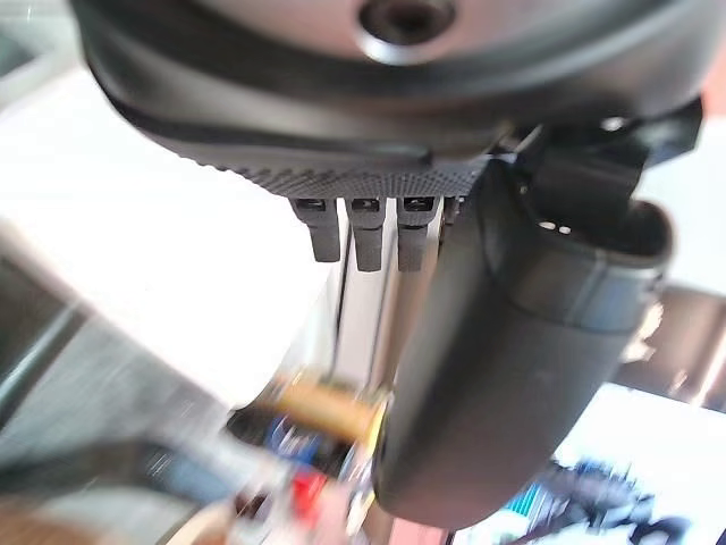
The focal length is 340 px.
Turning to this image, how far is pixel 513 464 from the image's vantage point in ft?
0.25

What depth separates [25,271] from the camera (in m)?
0.25

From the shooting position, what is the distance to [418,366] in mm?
77

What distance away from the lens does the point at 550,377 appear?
0.06m

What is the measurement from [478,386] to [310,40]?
0.203 feet

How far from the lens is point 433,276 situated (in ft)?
0.24

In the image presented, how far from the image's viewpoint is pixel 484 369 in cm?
6.3

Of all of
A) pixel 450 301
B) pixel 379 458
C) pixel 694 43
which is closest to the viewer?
pixel 694 43

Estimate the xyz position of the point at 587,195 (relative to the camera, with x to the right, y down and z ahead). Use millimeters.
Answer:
(32, -14, 53)

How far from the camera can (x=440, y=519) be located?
98 mm

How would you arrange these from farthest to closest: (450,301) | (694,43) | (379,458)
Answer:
(379,458) → (450,301) → (694,43)

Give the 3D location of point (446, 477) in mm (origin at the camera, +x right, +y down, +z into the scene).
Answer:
(16, 46, 84)

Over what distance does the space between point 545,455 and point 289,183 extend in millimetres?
81

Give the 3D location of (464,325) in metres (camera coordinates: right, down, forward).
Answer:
(0.015, 0.007, 0.062)

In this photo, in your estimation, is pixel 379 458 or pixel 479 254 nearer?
pixel 479 254

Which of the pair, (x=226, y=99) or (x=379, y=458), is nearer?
(x=226, y=99)

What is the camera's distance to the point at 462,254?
2.46 inches

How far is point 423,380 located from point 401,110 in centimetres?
5.2

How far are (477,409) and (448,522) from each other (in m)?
0.05

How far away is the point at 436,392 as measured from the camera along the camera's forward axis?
7.2 centimetres

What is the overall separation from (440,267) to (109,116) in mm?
279

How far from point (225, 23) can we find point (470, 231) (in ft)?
0.15

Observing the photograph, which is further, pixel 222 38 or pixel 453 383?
pixel 453 383
